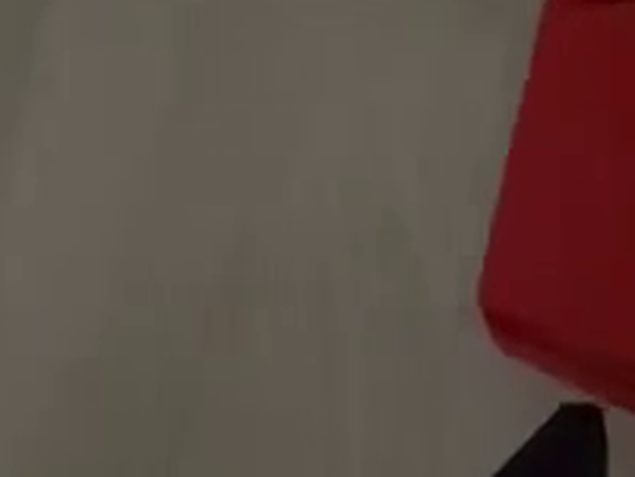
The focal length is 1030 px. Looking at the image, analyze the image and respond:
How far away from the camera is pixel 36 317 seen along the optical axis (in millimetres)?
194

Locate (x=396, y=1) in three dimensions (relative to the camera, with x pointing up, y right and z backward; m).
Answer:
(0.044, 0.015, -0.194)

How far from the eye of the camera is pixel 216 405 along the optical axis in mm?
180

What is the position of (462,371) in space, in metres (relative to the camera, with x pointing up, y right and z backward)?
(-0.022, 0.024, -0.170)

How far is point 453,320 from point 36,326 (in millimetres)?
73

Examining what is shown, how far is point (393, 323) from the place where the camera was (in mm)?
175

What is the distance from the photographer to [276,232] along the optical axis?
0.186 metres

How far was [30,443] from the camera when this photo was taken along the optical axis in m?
0.187

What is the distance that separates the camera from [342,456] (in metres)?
0.171

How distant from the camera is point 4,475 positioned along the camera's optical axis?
187mm

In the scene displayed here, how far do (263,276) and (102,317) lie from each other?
1.14 inches

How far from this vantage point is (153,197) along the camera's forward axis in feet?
0.640

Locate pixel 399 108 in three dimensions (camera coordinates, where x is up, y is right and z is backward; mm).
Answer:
(23, 15, -187)

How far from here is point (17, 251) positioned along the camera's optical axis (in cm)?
19.9

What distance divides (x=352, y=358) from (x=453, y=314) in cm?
1.9

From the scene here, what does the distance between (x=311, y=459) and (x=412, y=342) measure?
0.025 m

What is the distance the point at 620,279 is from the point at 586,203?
0.010 metres

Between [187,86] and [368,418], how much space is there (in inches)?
2.80
